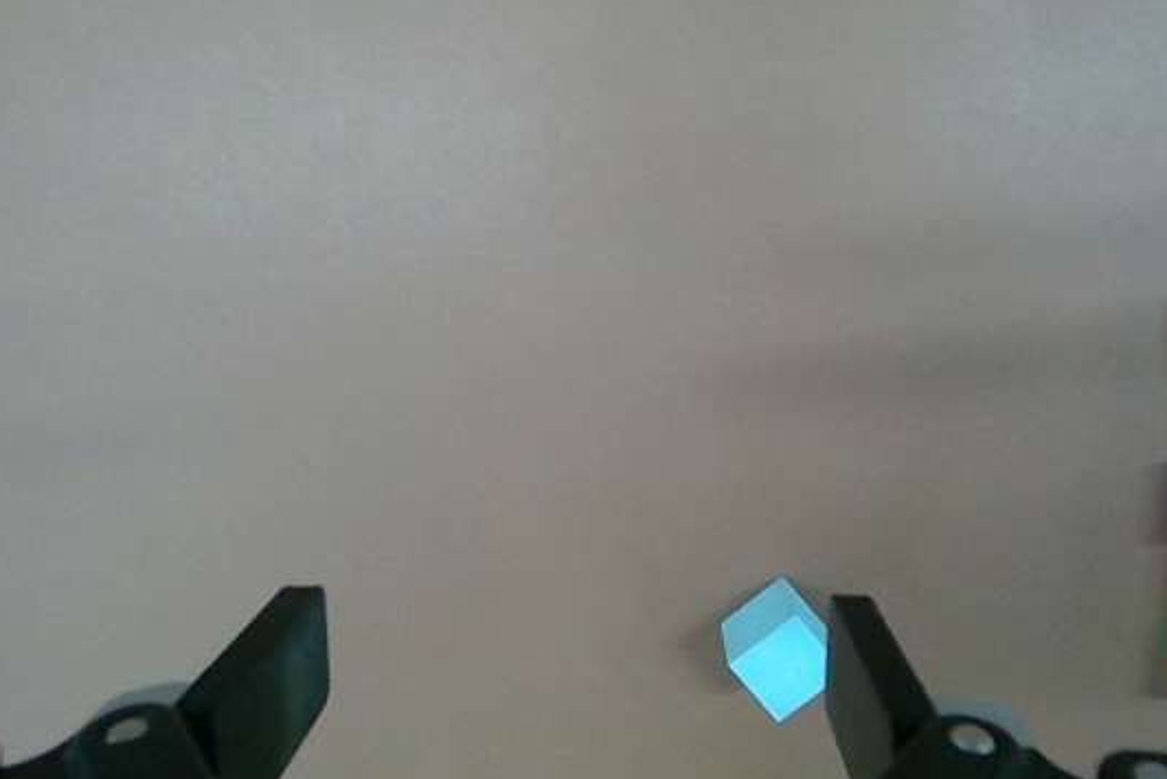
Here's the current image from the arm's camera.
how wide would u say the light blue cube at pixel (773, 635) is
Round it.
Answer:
7 centimeters.
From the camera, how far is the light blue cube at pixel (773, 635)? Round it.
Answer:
60 centimeters.
